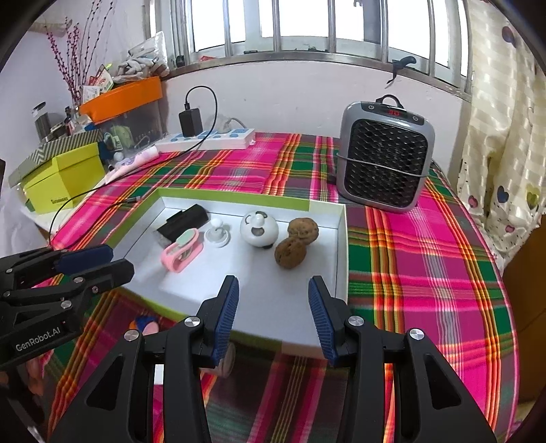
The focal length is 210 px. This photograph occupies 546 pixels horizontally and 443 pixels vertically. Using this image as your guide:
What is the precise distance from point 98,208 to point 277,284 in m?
0.358

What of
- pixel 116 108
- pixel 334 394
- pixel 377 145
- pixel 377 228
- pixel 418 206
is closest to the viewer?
pixel 334 394

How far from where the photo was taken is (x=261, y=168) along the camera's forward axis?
0.346 m

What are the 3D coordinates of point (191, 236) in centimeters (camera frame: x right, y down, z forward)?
(-8.0, 0.8, 19.9)

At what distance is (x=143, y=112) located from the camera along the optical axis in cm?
46.2

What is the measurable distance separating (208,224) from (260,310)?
0.126 meters

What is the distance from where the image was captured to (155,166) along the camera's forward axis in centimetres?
39.4

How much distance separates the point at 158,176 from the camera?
0.355 meters

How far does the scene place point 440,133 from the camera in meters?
0.397

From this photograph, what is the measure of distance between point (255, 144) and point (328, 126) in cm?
21.5

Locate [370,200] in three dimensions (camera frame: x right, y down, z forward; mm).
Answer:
(123, -36, 242)

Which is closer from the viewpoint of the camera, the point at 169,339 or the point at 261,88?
the point at 169,339

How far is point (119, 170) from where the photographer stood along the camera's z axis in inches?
14.54

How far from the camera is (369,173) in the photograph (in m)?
0.224

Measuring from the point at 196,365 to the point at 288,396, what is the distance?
94 millimetres

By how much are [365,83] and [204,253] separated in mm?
525

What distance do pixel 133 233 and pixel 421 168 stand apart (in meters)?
0.350

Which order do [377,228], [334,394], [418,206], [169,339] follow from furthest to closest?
1. [418,206]
2. [377,228]
3. [334,394]
4. [169,339]

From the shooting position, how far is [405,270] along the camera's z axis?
0.600ft

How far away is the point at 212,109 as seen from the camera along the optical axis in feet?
1.754

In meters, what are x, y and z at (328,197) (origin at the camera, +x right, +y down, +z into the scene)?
(0.075, -0.041, 0.271)

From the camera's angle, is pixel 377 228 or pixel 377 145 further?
pixel 377 228

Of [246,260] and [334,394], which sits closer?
[334,394]
